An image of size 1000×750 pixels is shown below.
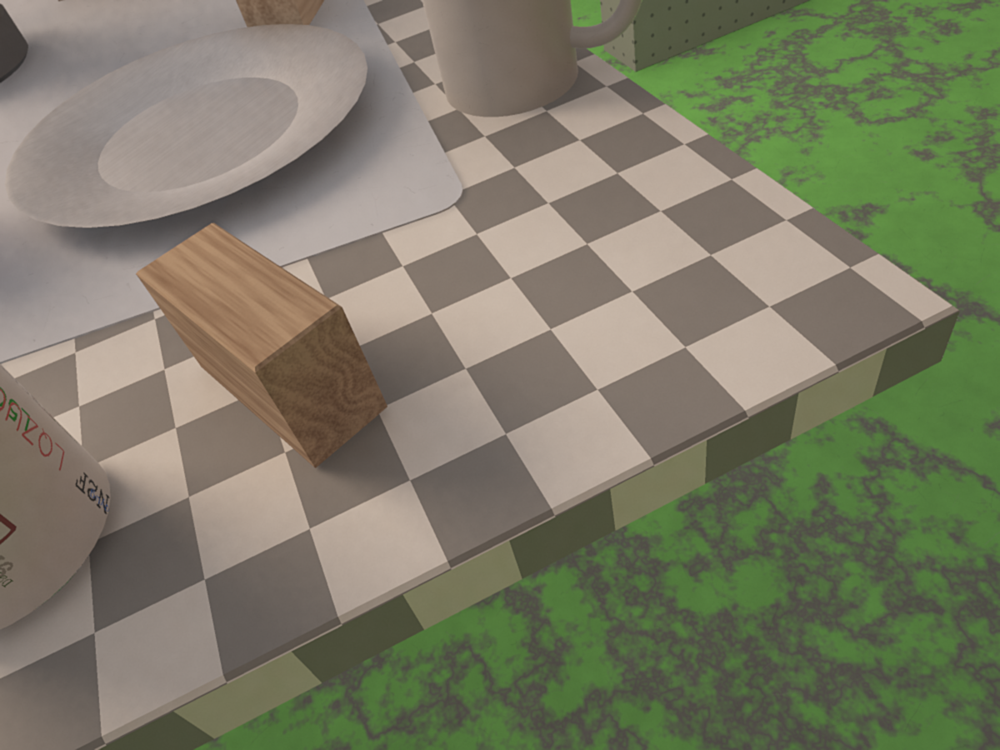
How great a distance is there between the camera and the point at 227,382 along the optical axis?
0.892ft

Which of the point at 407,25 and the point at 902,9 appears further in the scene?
the point at 902,9

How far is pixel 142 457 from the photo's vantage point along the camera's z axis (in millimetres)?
271

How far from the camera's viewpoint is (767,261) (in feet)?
0.919

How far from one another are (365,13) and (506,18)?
0.634 ft

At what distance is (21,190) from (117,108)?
0.295 feet

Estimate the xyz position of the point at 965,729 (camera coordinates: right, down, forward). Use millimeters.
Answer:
(457, 348, 742)

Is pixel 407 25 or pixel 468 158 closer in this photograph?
pixel 468 158

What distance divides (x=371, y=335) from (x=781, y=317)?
5.90 inches

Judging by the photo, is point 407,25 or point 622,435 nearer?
point 622,435

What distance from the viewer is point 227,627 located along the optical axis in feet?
0.721

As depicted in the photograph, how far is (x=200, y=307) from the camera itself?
0.240 metres

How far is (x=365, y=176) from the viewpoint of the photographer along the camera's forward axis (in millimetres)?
367

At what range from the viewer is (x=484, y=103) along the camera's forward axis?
0.380 metres

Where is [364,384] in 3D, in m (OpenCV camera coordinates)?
(-0.045, 0.003, 0.251)

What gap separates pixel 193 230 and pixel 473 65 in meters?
0.156

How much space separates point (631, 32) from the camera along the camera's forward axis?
64.42 inches
